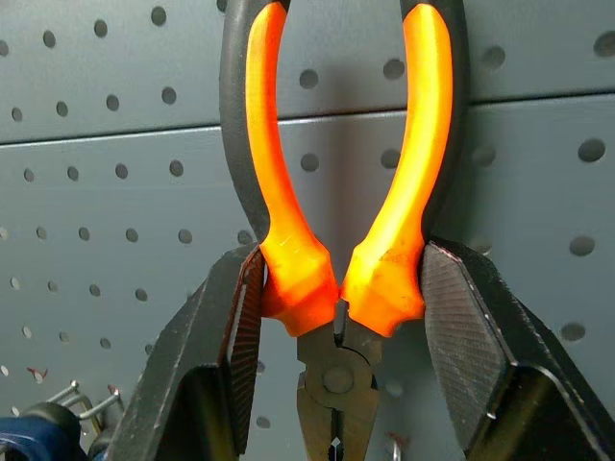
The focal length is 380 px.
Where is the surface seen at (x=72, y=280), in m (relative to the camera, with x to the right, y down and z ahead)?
(-0.100, 0.023, 0.164)

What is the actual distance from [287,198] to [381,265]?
25mm

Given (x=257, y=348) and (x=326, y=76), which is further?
(x=326, y=76)

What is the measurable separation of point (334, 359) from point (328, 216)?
1.85 inches

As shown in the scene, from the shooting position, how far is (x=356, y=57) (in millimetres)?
109

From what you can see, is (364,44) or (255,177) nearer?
(255,177)

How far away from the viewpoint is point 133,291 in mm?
155

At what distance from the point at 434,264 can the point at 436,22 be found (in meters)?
0.051

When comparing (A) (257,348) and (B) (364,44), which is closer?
(A) (257,348)

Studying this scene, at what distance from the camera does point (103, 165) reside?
0.145 metres

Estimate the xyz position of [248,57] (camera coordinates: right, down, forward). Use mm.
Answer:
(-11, -35, 77)

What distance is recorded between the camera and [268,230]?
0.277 feet

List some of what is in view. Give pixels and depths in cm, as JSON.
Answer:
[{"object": "pliers", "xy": [392, 254], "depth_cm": 8.3}]

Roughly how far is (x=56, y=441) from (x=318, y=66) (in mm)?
162

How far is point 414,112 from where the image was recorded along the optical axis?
82mm

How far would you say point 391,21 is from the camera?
0.336 ft

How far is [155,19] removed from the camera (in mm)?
126

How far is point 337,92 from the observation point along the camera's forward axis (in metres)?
0.114
